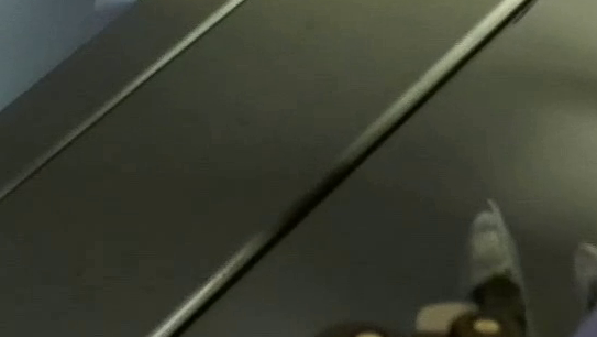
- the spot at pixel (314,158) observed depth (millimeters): 224
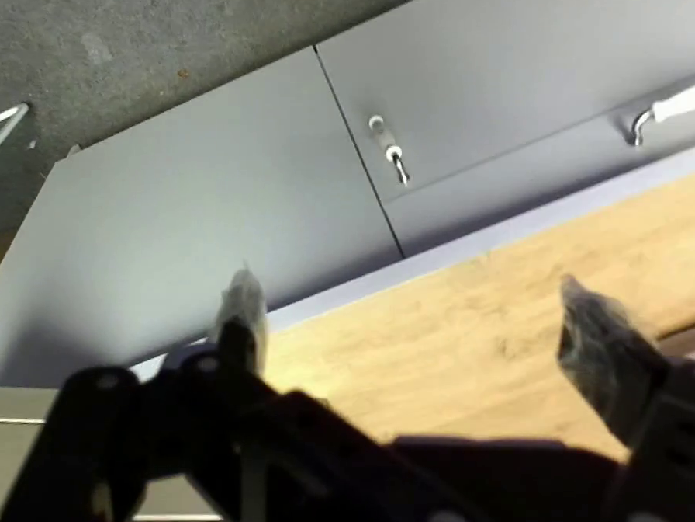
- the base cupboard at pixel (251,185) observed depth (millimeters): 797
